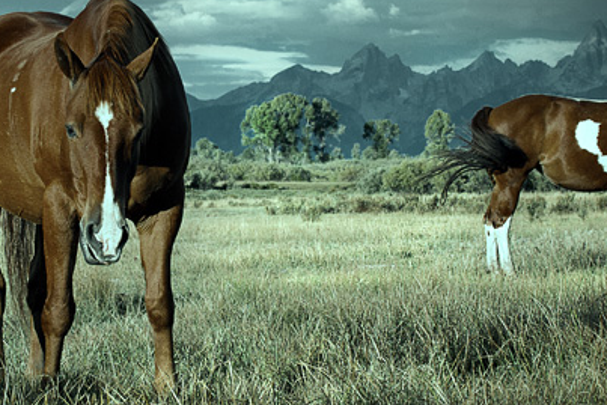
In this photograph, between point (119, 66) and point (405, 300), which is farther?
point (405, 300)

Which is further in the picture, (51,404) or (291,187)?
(291,187)

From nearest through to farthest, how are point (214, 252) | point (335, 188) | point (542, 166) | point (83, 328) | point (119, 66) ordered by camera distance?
point (119, 66) → point (83, 328) → point (542, 166) → point (214, 252) → point (335, 188)

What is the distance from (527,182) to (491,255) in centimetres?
2855

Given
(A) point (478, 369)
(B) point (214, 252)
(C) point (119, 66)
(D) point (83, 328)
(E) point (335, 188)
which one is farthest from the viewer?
(E) point (335, 188)

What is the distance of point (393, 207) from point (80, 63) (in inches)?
1041

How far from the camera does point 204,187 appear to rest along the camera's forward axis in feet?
174

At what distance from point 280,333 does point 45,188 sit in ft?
7.85

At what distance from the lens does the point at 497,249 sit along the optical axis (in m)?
11.8

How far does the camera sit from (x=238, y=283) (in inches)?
420

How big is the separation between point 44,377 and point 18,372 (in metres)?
0.85

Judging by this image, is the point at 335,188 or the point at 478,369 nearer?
the point at 478,369

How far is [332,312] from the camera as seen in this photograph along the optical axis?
7.26 meters

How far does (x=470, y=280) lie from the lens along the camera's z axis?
9620 mm

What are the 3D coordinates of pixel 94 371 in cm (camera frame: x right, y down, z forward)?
(-148, 119, 547)

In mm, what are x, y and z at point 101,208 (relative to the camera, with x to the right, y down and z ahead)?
(-1032, 31, 3952)

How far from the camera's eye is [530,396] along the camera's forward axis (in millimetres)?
4184

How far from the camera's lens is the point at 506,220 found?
1166cm

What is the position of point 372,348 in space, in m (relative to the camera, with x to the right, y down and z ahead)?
(0.49, 1.04, 5.68)

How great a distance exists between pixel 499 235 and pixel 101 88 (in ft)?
27.9

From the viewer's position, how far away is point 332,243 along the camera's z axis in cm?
1693

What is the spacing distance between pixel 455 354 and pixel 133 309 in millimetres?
4585

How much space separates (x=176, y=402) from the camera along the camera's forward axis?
12.2 feet
